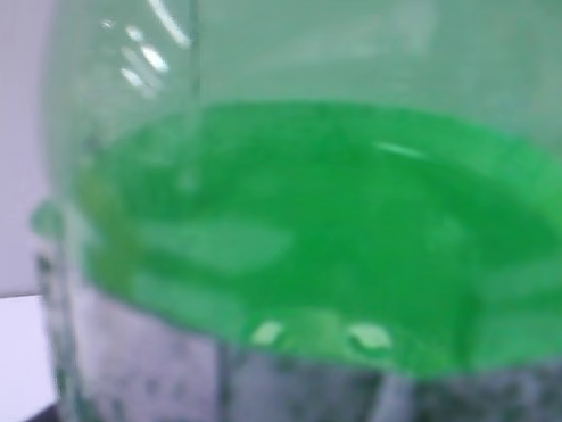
Tell me the distance from the viewpoint to the surface at x=5, y=323. Give it in cm.
Answer:
around 26.7 cm
What is the direct line distance between the surface at x=44, y=419 and the surface at x=8, y=112 (cm)?
Answer:
around 23.0 cm
Which is further off, the surface at x=8, y=112 or the surface at x=44, y=419?
Answer:
the surface at x=8, y=112
Let me check the distance from the surface at x=461, y=59 to the surface at x=36, y=379. Give it in cm.
Answer:
around 25.2 cm
Is the surface at x=461, y=59 nearer the camera than the surface at x=36, y=379, or is it the reverse?
Answer:
the surface at x=36, y=379
